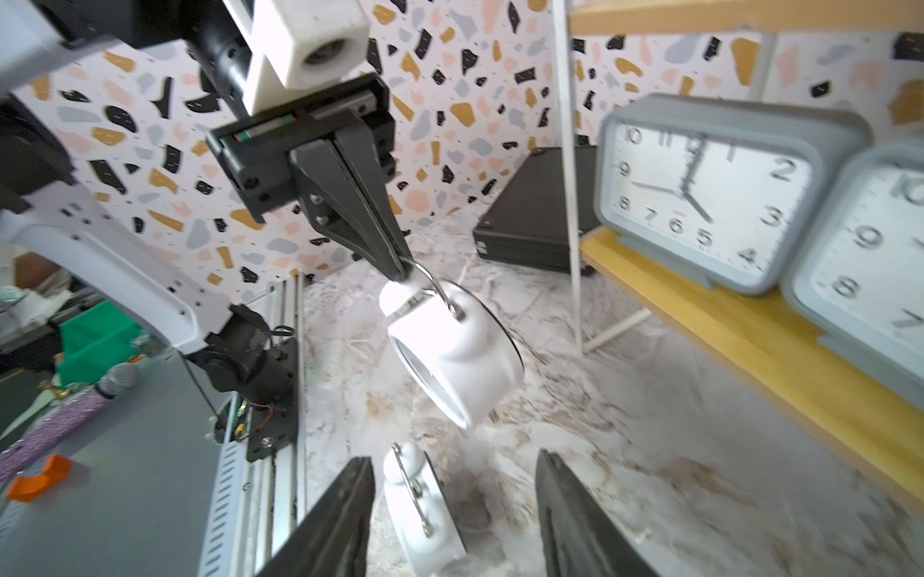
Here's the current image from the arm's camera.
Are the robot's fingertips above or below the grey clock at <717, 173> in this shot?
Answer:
Below
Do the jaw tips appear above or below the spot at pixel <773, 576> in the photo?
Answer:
Above
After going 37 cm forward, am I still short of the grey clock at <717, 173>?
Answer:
No
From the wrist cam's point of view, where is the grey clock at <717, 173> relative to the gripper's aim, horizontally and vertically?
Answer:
17.1 cm right, 5.5 cm up
